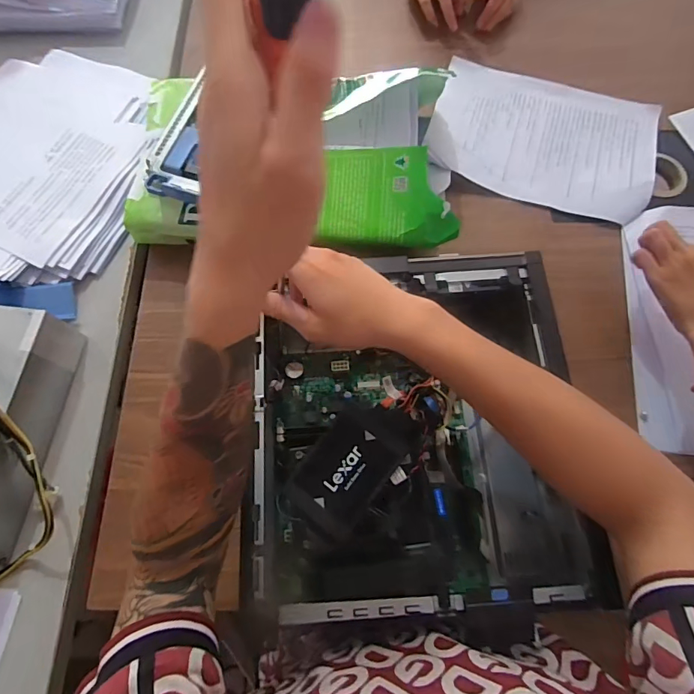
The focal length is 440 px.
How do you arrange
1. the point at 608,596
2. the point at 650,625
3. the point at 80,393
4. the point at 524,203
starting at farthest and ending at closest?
1. the point at 524,203
2. the point at 80,393
3. the point at 608,596
4. the point at 650,625

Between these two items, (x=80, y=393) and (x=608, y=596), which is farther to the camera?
(x=80, y=393)

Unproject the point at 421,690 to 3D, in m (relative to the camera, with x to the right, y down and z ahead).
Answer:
(0.046, 0.213, 0.276)

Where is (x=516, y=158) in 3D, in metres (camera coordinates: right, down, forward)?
(0.226, -0.253, 0.595)

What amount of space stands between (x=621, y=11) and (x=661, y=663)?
3.184 feet

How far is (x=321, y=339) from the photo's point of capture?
0.349 m

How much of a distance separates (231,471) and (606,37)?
0.986 metres

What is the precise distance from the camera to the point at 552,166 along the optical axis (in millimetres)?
591

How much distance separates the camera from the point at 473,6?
2.245 ft

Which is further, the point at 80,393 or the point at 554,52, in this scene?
the point at 554,52

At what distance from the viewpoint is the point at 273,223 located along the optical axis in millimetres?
182

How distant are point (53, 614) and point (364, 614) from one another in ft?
1.006

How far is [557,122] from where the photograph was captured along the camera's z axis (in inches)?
24.36

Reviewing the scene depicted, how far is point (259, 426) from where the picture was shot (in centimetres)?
39.3

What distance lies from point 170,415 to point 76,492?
0.289 meters

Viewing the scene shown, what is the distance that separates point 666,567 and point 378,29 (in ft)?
2.473

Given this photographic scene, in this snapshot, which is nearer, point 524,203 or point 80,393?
point 80,393

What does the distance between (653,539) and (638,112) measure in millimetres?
600

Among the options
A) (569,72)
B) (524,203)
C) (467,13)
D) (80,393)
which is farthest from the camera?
(569,72)

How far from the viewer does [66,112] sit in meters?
0.594

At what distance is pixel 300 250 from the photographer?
201mm

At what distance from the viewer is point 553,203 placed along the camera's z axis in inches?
22.53

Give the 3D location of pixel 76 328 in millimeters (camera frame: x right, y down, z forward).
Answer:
(-308, -21, 506)
